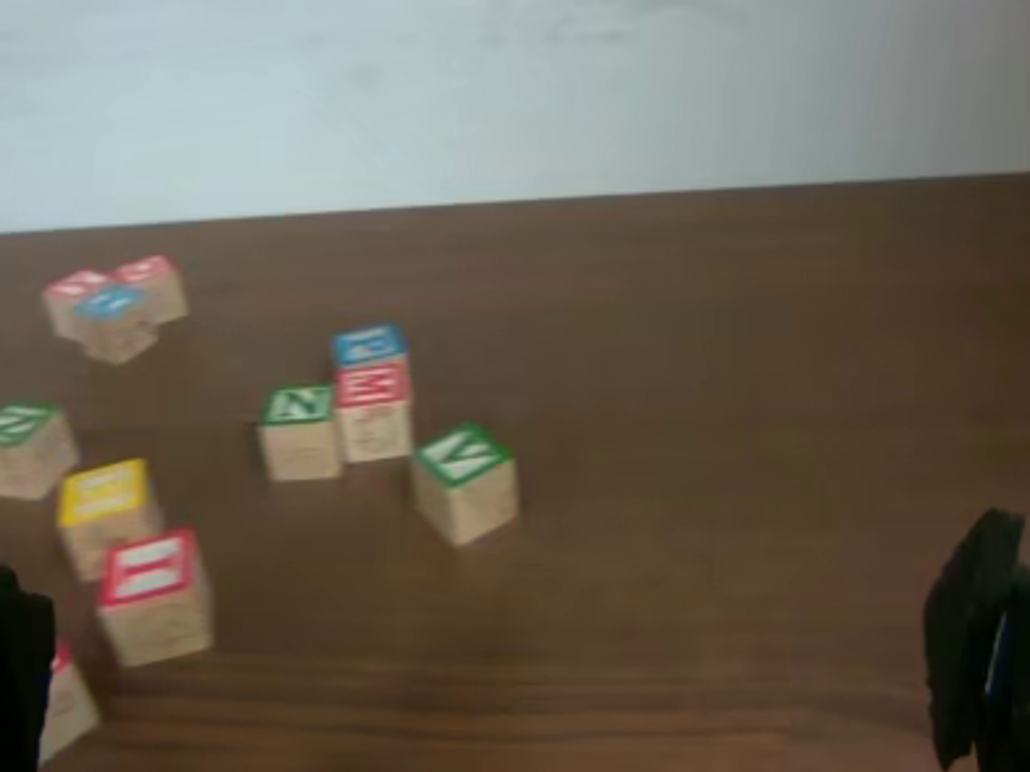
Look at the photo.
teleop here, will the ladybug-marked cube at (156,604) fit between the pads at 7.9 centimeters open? yes
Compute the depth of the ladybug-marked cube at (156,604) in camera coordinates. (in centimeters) 28.6 centimeters
